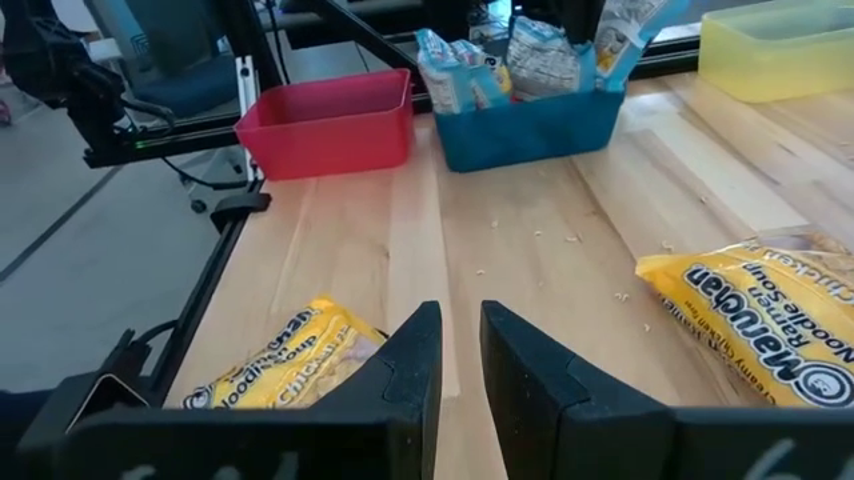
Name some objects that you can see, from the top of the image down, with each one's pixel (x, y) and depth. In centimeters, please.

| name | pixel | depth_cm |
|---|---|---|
| yellow plastic bin | [775, 50] | 42.8 |
| office chair | [172, 59] | 216.2 |
| blue and white bag | [445, 76] | 39.6 |
| blue and white bag | [485, 79] | 40.3 |
| blue plastic bin | [573, 123] | 42.8 |
| red plastic bin | [347, 124] | 44.2 |
| yellow snack bag | [779, 310] | 22.8 |
| yellow snack bag | [323, 344] | 25.5 |

